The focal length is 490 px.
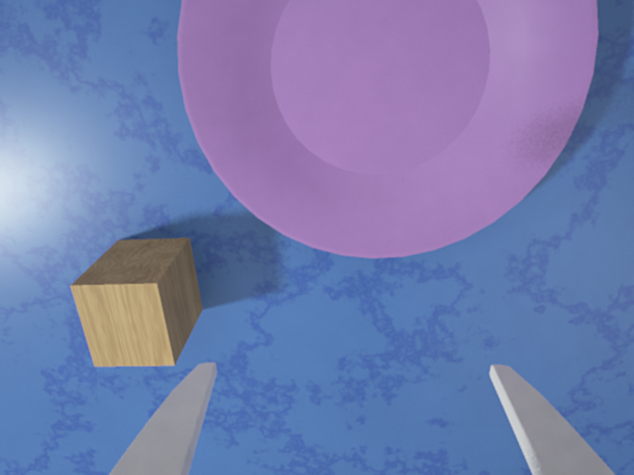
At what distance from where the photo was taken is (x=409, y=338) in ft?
1.05

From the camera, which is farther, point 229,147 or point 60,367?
point 60,367

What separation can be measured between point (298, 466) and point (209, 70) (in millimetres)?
292

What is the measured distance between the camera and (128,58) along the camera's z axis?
259 millimetres

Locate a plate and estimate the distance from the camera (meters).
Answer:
(383, 111), 0.258 meters

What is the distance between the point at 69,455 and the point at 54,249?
0.596 feet

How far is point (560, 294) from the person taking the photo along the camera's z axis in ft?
0.99

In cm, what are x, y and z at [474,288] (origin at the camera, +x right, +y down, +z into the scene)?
(9.7, 3.2, 30.3)

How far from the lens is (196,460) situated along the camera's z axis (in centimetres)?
37.7

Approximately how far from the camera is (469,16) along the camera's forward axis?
238 millimetres

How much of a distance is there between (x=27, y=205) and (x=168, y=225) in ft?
0.28

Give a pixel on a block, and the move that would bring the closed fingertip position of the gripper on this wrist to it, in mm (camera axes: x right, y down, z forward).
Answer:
(139,302), offset (-104, -10, 92)

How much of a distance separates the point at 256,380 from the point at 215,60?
0.699 feet

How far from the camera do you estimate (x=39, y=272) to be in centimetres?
31.6

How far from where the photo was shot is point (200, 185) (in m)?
0.29

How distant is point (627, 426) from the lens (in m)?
0.34

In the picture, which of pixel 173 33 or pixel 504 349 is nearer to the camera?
pixel 173 33

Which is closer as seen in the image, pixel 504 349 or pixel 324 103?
pixel 324 103

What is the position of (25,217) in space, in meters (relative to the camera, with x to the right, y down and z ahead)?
(-0.179, -0.012, 0.300)
